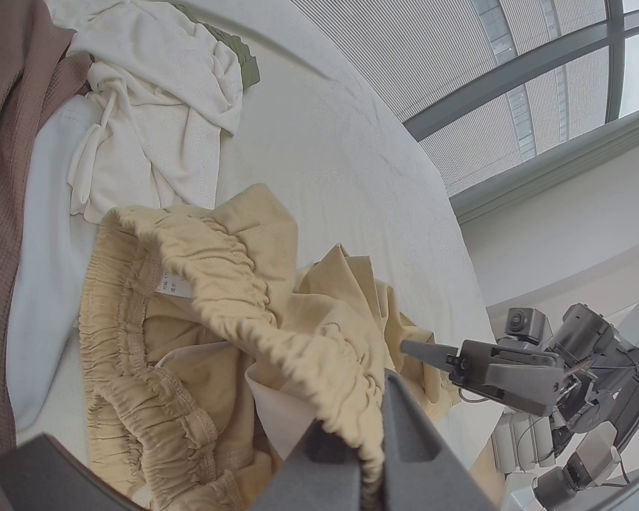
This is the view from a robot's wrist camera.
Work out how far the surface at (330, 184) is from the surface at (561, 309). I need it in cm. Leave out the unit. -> 268.3
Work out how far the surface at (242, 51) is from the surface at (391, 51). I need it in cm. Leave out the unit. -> 110.6
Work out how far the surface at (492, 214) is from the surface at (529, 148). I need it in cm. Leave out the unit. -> 66.3
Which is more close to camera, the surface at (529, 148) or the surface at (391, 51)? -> surface at (391, 51)
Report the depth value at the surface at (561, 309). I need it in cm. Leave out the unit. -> 154.3
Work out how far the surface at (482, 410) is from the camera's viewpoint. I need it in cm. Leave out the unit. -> 47.3
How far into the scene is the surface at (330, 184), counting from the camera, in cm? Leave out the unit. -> 34.7
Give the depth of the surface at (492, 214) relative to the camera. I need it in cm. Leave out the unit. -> 171.1
